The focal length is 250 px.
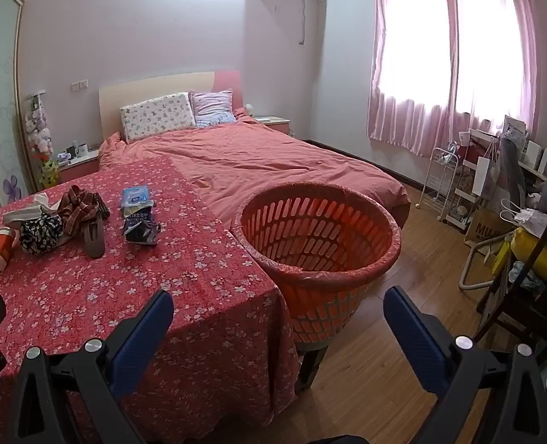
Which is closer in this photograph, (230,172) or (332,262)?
(332,262)

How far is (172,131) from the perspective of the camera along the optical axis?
202.9cm

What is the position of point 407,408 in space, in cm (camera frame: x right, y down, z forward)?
(48.6, 69.0, 64.3)

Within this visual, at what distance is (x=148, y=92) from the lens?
1932 mm

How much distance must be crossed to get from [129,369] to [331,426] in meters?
0.893

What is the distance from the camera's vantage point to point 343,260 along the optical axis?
1.759 feet

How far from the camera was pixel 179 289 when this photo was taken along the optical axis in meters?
0.254

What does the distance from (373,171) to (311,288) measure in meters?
1.157

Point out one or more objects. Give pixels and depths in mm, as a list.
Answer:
- orange basket (379,223): 427 mm
- pink cover (264,161): 1388 mm

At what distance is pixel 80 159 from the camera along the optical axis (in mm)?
1668

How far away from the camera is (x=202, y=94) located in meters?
2.209

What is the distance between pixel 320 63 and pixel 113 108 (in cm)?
254.1

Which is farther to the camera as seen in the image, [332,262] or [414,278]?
[414,278]

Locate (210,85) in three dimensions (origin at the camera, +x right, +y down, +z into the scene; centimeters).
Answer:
(-64.6, -139.0, 225.8)

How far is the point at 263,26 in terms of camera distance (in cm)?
227.6

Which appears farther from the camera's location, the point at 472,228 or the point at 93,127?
the point at 93,127

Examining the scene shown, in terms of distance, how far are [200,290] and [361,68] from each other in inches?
118.22

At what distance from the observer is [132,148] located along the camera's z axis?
1.684 meters
